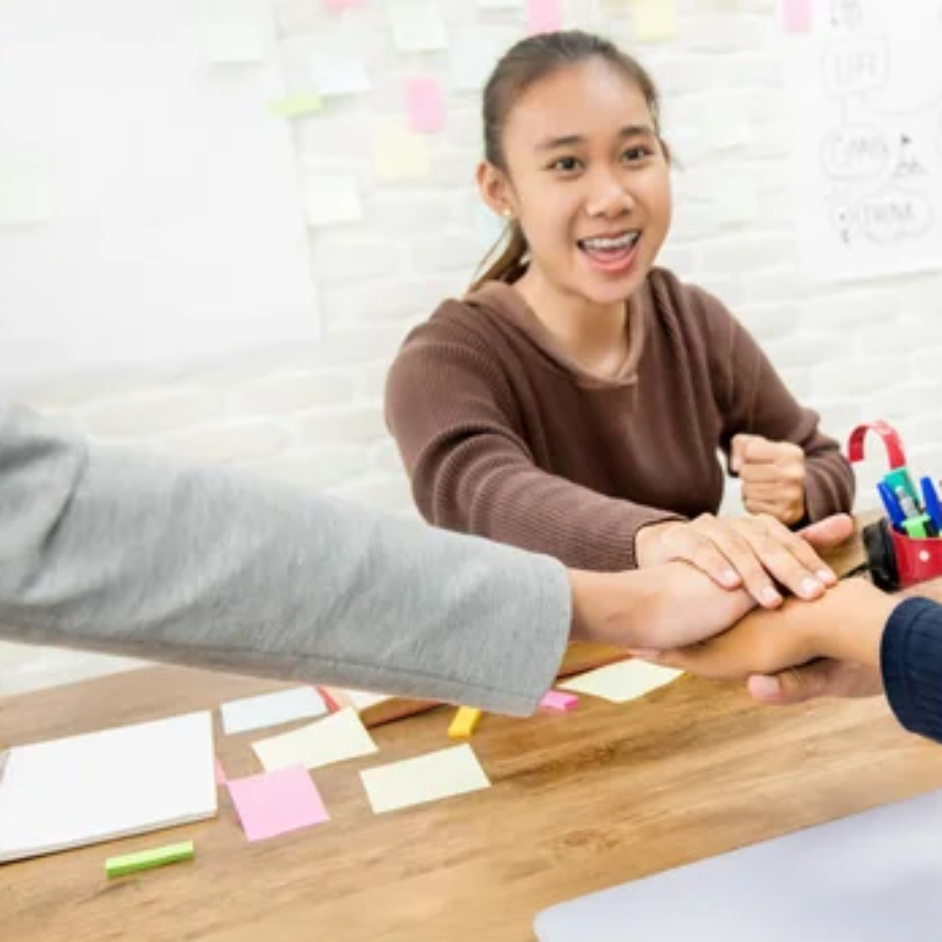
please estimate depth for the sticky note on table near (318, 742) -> 1570 mm
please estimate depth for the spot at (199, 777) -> 1525 mm
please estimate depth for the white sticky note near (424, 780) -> 1500 mm
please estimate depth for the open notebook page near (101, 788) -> 1520 mm
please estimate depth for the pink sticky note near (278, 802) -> 1485 mm
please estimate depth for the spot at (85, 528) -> 1273 mm
